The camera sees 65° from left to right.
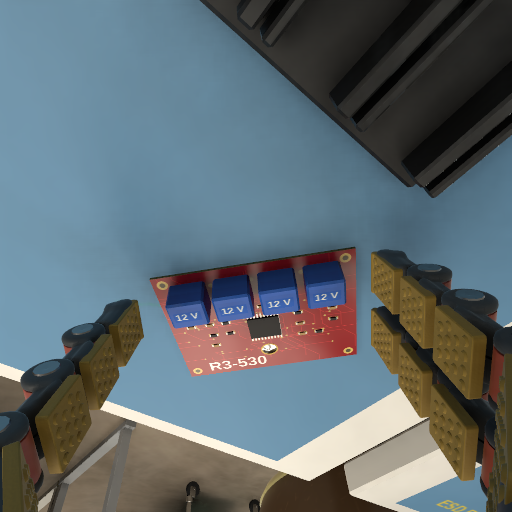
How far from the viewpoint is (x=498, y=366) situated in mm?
95

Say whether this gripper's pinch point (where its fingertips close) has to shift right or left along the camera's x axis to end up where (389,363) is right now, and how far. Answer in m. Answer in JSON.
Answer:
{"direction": "right", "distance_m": 0.053}

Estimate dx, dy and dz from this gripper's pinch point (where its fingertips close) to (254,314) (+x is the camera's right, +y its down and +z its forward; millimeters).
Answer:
(-1, 1, 27)

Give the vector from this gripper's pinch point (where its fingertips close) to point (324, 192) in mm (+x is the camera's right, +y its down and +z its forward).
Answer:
(29, -54, 5)

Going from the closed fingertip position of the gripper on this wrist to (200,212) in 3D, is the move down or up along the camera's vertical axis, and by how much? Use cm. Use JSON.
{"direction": "up", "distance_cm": 4.6}

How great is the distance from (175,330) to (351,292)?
0.315ft

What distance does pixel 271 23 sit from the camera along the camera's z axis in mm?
113

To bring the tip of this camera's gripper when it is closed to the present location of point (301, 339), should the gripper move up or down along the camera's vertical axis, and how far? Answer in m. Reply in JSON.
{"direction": "down", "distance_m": 0.021}

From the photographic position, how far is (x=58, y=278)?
0.195 meters

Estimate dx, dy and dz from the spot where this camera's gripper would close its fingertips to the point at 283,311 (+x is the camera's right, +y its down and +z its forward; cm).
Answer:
(1.3, 0.0, 2.5)

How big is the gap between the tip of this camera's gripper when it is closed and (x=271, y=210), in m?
0.048

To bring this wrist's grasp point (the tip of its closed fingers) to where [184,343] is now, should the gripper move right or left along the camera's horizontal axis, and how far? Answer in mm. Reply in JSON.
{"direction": "left", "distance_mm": 40}

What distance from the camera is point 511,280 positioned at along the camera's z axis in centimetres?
20.9

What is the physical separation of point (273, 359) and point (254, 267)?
0.236ft

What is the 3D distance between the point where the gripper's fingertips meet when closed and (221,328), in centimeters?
5.8

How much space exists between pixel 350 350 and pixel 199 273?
0.104 metres

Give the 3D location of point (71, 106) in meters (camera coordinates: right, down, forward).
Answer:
(-0.067, -0.054, 0.145)

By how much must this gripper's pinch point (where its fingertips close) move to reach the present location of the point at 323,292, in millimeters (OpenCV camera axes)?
(31, -10, 18)

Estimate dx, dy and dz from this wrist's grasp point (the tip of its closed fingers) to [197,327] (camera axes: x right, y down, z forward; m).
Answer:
(-0.032, 0.012, 0.052)

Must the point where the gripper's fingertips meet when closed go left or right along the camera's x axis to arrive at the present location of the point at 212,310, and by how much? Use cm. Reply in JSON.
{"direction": "left", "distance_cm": 2.3}
